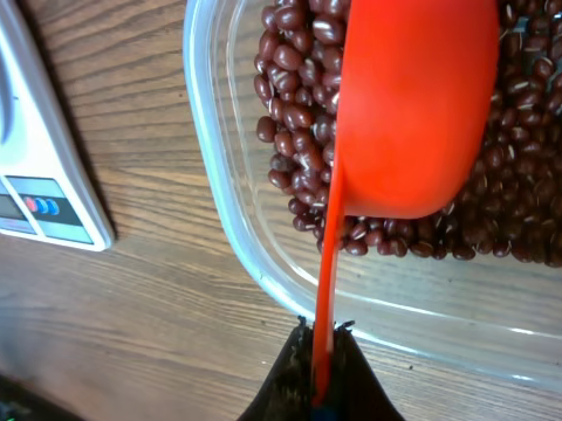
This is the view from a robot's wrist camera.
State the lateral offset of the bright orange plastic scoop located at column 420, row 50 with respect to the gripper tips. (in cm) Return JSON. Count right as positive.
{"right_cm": 2.1}
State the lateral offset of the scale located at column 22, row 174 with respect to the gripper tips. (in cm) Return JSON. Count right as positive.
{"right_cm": -21.7}
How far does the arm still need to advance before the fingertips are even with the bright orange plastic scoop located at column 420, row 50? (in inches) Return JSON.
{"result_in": 0.8}
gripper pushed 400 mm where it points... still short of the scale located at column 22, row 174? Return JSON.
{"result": false}
